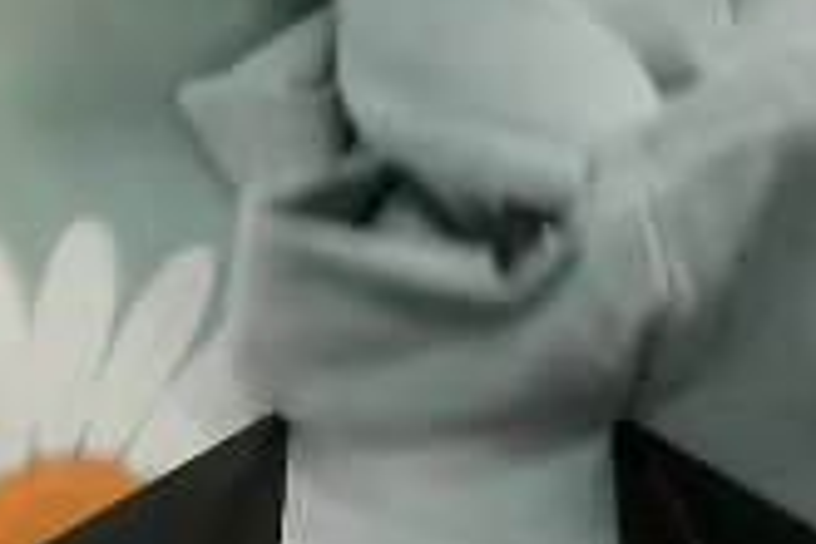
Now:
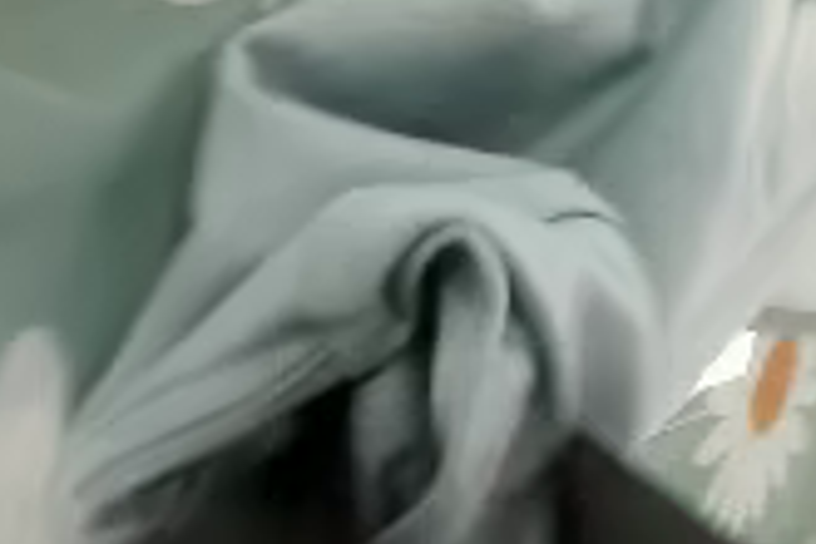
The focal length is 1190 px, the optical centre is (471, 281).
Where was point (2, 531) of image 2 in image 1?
[34, 416]
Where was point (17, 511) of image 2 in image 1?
[49, 401]
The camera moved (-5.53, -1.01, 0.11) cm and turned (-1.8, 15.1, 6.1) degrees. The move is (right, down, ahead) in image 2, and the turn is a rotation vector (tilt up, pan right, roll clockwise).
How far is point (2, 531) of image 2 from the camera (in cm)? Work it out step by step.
Same point in image 1: (34, 416)
Lens distortion: small
With the camera's turn undone = (34, 416) rotated by (1.8, -15.1, -6.1) degrees = (-348, 466)
Shift in x = -348 − 2 = -350 px
Pixels from centre = -348 − 471 = -819 px
Depth = (focal length × move right − pixels from centre × move ahead) / shift = (1190 × (-5.53) − (-819) × 0.11) / (-350) = (-6580.7 − (-90.09)) / (-350) = -6490.61 / (-350) = 18.5 cm
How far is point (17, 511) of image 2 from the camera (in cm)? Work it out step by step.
Same point in image 1: (49, 401)
Lens distortion: small
With the camera's turn undone = (49, 401) rotated by (1.8, -15.1, -6.1) degrees = (-331, 446)
Shift in x = -331 − 17 = -348 px
Pixels from centre = -331 − 471 = -802 px
Depth = (focal length × move right − pixels from centre × move ahead) / shift = (1190 × (-5.53) − (-802) × 0.11) / (-348) = (-6580.7 − (-88.22)) / (-348) = -6492.48 / (-348) = 18.7 cm
